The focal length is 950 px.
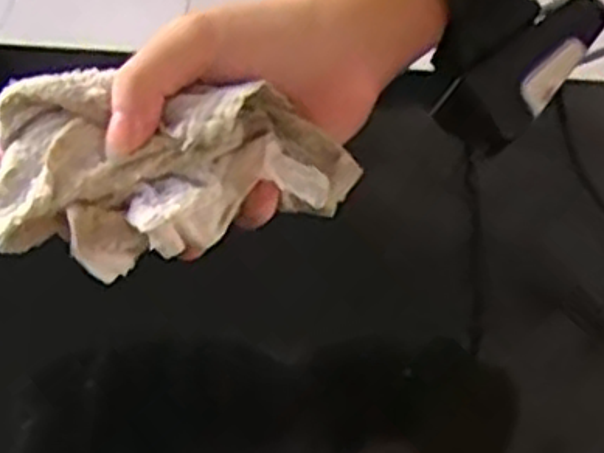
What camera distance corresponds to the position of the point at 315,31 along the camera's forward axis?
336 mm

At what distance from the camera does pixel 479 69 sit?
0.365 metres

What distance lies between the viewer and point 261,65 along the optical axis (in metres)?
0.327

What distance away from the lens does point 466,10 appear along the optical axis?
358mm

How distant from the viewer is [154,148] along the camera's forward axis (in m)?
0.317

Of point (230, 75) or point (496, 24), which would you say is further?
point (496, 24)

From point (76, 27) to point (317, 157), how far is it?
1420 millimetres

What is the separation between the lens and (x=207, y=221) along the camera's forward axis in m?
0.312

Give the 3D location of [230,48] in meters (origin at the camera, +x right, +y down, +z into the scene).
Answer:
(-0.024, -0.061, 0.322)

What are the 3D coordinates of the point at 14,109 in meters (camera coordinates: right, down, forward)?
(-0.099, -0.040, 0.316)

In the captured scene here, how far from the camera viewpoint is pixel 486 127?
0.368 meters

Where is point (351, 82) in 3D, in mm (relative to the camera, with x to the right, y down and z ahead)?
(18, -53, 351)

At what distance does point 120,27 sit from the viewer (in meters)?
1.724

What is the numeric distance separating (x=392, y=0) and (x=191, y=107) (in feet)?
0.294

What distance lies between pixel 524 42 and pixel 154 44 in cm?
14.5

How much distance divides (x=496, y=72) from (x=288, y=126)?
0.269ft

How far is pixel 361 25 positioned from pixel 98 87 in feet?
0.319

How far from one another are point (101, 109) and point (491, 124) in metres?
0.147

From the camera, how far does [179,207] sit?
30.7 centimetres

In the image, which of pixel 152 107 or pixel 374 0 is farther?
pixel 374 0
